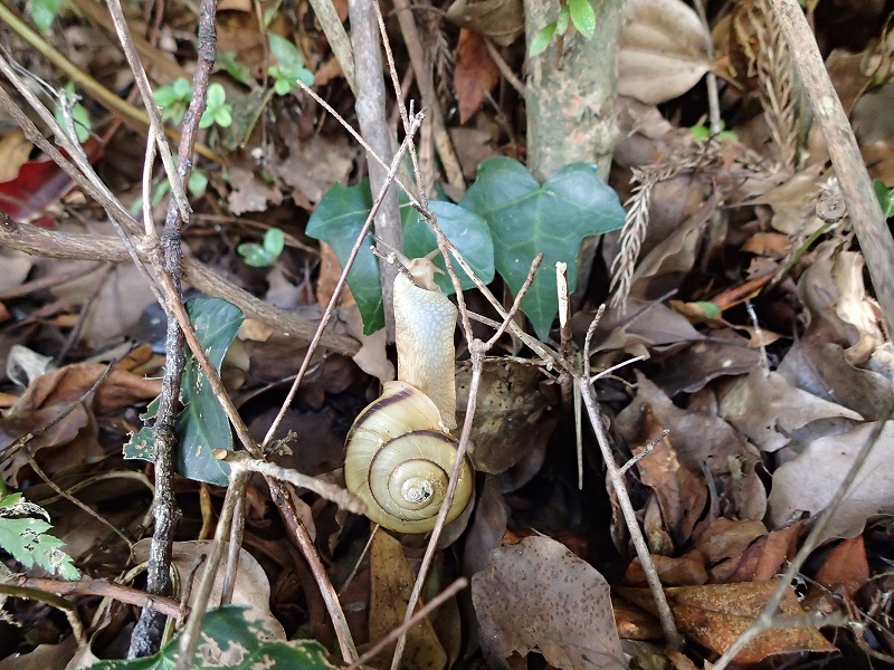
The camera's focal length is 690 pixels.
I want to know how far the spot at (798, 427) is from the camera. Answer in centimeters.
~17.6 cm
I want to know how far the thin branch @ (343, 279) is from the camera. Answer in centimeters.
~15.5 cm
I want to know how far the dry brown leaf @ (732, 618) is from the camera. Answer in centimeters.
~15.1 cm
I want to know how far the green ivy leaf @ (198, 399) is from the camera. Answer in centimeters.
~16.2 cm
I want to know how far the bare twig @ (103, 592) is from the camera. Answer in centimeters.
~14.8 cm
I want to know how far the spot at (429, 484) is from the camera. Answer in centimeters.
~16.7 cm
